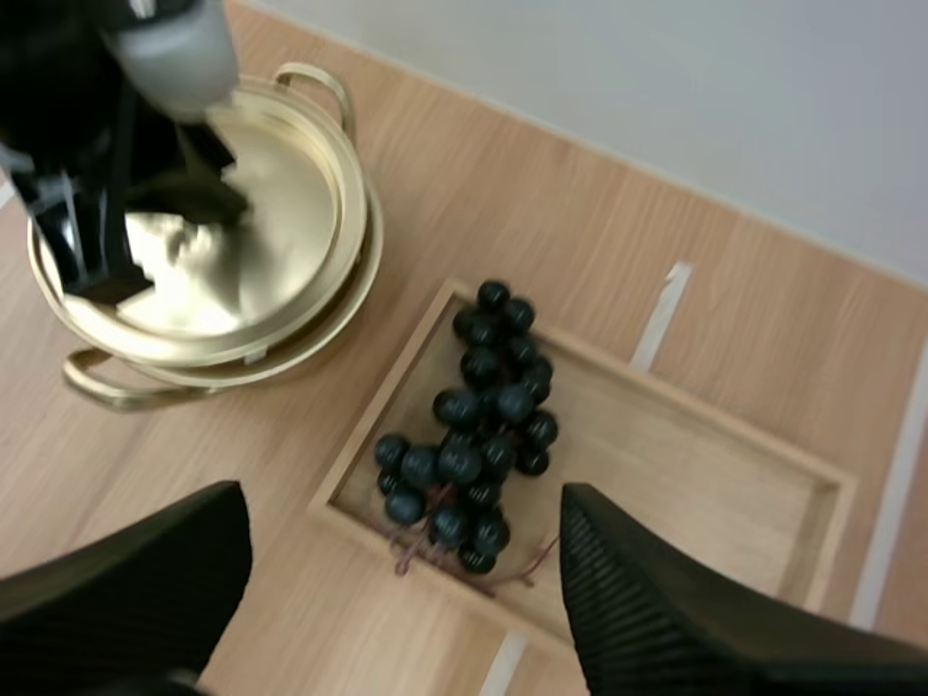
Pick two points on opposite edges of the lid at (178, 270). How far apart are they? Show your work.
Physical span ≈ 17.2 cm
Edges: (85, 338), (351, 147)
Span in the image = √((351 − 85)² + (338 − 147)²) = 327 px
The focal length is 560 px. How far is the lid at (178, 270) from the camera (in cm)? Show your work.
Depth = focal length × physical span / span in the image = 560 × 17.2 / 327 = 29.5 cm
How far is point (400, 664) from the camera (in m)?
0.303
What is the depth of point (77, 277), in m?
0.182
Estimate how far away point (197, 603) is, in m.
0.096
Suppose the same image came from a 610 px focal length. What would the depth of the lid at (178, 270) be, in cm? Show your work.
Depth = focal length × physical span / span in the image = 610 × 17.2 / 327 = 32.1 cm
